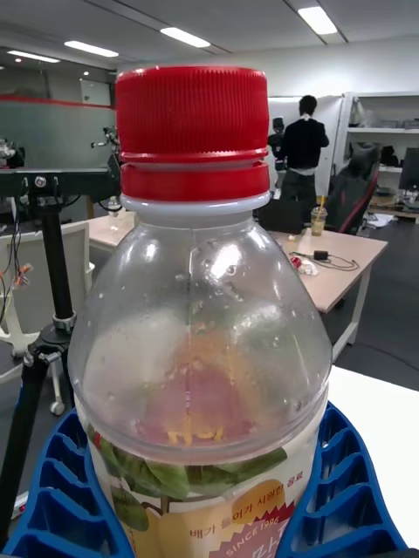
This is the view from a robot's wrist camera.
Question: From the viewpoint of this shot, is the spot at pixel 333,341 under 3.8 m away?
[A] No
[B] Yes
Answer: B

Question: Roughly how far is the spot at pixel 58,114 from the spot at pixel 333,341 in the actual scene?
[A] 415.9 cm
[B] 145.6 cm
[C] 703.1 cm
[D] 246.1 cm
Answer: C

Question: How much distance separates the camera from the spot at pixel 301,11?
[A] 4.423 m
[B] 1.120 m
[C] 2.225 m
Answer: A

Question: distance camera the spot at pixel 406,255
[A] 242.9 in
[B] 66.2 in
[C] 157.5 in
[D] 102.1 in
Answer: C

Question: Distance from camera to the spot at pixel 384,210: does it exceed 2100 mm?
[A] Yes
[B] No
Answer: A

